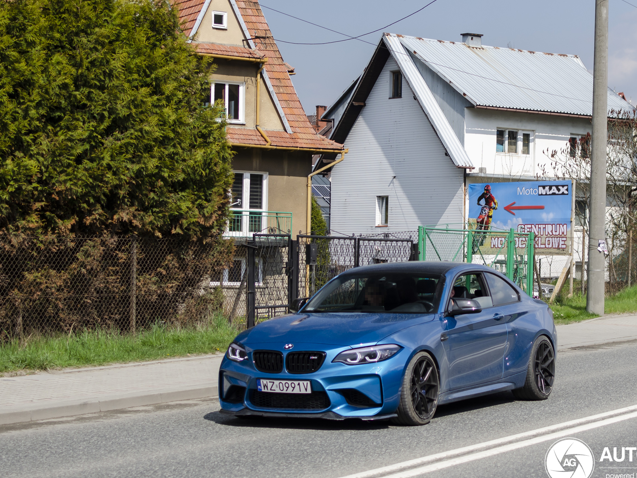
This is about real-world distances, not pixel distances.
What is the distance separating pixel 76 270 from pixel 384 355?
661cm

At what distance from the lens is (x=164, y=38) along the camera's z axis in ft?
47.2

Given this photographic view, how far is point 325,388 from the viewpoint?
7344mm

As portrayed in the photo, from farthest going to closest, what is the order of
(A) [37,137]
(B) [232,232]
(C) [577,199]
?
(C) [577,199] > (B) [232,232] > (A) [37,137]

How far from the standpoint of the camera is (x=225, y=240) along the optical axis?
48.6ft

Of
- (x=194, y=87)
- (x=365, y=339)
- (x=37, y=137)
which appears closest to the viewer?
(x=365, y=339)

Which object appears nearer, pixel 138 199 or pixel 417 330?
pixel 417 330

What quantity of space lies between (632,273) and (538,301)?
53.1ft

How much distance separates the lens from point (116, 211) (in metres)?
13.2

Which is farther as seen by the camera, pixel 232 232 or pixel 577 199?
pixel 577 199

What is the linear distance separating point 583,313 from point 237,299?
330 inches

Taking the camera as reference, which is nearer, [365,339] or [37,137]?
[365,339]

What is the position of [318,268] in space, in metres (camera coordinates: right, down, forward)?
(0.00, 0.56, 17.07)

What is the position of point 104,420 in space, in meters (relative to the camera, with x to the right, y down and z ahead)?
(-2.06, 1.74, 8.57)

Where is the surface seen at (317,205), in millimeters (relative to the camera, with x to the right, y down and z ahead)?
(-67, -1676, 44664)

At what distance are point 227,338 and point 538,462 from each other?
25.3ft

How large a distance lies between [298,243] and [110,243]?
3497 millimetres

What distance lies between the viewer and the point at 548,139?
37.0 metres

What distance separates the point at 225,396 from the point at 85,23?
7.17m

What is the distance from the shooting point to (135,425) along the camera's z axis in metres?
8.28

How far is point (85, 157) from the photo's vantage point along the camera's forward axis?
12.6 m

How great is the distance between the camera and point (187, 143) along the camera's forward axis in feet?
45.3

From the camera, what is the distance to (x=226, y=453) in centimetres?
683
